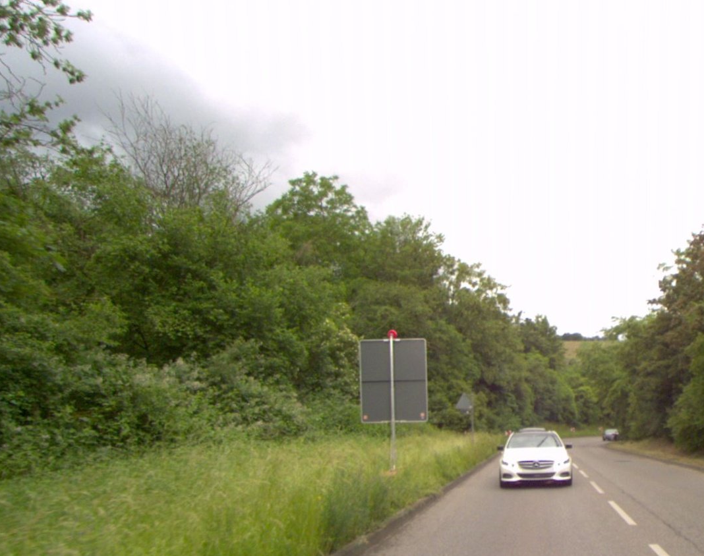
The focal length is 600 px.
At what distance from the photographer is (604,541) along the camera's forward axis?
7280 mm

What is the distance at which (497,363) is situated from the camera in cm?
5014

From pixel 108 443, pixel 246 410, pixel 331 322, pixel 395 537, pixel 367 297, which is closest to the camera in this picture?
pixel 395 537

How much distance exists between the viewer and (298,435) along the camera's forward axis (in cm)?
2238

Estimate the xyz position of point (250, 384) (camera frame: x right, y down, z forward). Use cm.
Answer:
(-354, 391, 2380)

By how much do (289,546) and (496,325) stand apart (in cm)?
4489

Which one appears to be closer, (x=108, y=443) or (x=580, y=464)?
(x=108, y=443)

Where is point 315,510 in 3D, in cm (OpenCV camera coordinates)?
(-45, 266, 707)

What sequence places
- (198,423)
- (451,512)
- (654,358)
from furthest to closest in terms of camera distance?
1. (654,358)
2. (198,423)
3. (451,512)

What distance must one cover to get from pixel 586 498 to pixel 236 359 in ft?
44.7

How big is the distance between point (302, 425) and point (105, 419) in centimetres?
786

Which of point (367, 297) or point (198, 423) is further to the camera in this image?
point (367, 297)

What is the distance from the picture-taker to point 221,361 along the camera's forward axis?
2226cm

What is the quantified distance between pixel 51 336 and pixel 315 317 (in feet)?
41.5

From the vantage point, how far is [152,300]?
2525 cm

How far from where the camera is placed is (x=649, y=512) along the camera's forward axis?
31.3 ft

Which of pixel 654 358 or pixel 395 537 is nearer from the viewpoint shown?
pixel 395 537

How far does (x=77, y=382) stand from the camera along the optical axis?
17170mm

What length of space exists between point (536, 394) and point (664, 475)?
54.7 meters

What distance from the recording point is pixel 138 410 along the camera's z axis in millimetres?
16513

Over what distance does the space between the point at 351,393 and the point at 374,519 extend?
27.3m

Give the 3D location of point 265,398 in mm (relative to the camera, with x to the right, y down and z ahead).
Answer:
(-2896, 4237, 22551)

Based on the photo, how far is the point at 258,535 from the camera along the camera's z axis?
256 inches
